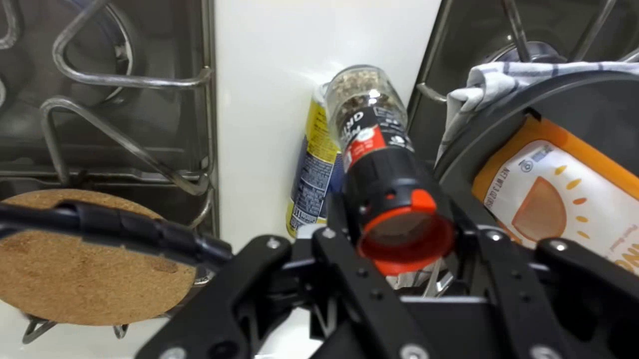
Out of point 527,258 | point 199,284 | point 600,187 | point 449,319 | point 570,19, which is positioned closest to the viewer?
point 449,319

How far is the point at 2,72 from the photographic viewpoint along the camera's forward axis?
266mm

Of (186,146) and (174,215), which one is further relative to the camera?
(174,215)

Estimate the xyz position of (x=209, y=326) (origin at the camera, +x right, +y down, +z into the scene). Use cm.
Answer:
(-2.6, 3.3, 8.4)

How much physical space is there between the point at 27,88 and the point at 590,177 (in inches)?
16.11

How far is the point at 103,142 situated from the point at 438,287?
344 millimetres

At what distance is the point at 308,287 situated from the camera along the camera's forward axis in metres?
0.120

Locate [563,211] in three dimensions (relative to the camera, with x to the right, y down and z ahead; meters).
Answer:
(0.173, 0.022, 0.263)

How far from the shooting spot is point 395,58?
30.6 centimetres

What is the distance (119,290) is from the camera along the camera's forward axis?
1.189 ft

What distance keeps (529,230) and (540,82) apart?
0.112 meters

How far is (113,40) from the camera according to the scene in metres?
0.266

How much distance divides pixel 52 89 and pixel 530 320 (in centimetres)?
33.6

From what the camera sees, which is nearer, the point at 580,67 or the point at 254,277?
the point at 254,277

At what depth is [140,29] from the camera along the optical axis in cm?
27.0

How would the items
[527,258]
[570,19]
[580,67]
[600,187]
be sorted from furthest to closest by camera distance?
[570,19] → [580,67] → [600,187] → [527,258]

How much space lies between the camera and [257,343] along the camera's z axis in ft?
0.334

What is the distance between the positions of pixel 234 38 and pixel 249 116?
0.216 feet

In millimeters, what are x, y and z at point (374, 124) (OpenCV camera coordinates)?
(26, -27, 176)

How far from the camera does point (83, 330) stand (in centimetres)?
45.8

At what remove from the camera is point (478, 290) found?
4.27 inches

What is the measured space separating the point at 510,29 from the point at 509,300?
0.253 m

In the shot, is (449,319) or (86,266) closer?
(449,319)
